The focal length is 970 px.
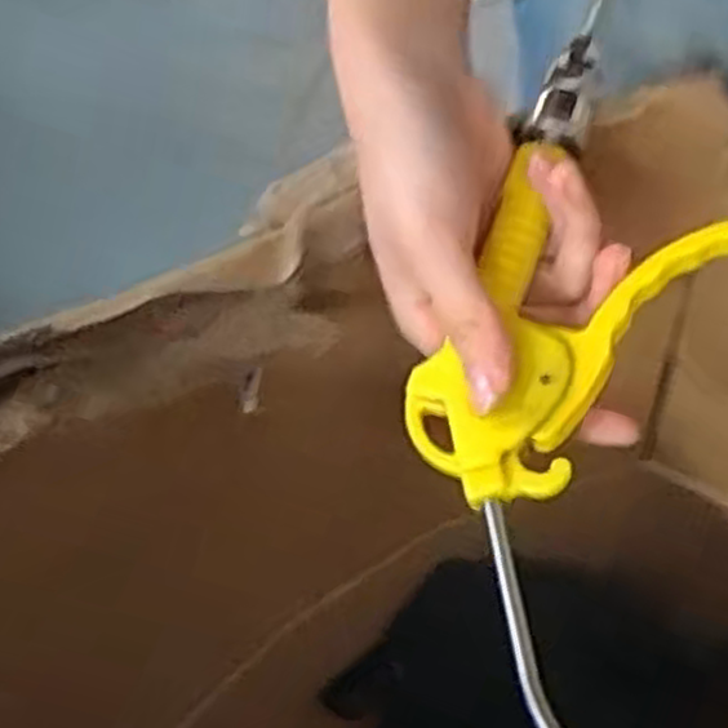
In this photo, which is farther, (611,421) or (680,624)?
(680,624)

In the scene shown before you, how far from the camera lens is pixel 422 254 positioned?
29.7 centimetres

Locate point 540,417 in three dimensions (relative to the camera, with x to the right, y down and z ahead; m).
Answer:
(0.053, 0.017, 0.287)

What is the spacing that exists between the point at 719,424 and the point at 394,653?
22.1cm

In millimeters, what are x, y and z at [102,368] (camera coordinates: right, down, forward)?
(-73, 2, 289)

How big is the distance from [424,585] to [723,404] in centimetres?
19.2

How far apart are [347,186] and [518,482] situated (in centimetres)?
13.9

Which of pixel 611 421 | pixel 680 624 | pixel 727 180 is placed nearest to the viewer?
pixel 611 421

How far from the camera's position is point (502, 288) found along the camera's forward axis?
1.027ft

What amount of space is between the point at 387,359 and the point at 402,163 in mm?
149

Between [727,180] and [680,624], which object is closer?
[727,180]

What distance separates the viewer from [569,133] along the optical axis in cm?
34.5

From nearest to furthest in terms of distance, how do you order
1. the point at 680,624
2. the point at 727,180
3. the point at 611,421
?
the point at 611,421
the point at 727,180
the point at 680,624

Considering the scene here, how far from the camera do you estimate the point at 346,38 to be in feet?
1.06

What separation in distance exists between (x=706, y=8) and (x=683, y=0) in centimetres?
1.2

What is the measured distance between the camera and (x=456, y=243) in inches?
11.66

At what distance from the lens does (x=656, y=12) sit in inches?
17.44

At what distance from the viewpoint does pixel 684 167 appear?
0.40m

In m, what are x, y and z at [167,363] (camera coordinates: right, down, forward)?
(-0.060, 0.001, 0.310)

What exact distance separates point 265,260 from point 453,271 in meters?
0.07

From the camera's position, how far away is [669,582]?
0.60 meters

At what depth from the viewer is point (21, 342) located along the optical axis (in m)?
0.27
